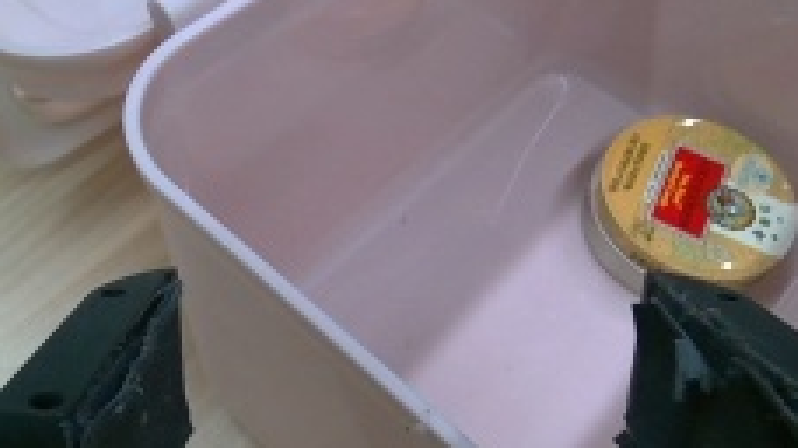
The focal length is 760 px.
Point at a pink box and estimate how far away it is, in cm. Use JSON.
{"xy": [341, 131], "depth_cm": 22.3}
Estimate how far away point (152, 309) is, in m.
0.089
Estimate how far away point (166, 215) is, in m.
0.139
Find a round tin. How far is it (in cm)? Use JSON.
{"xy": [694, 201], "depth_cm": 26.3}
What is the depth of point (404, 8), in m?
0.203
